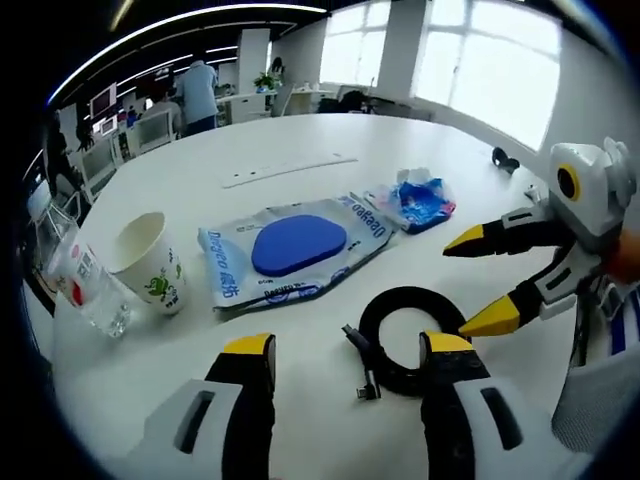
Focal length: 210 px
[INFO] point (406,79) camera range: 2047 mm
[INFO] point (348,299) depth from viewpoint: 199 mm
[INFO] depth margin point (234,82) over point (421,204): 3384 mm
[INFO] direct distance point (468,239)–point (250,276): 215 mm
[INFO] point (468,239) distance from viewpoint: 178 mm
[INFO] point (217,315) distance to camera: 167 mm
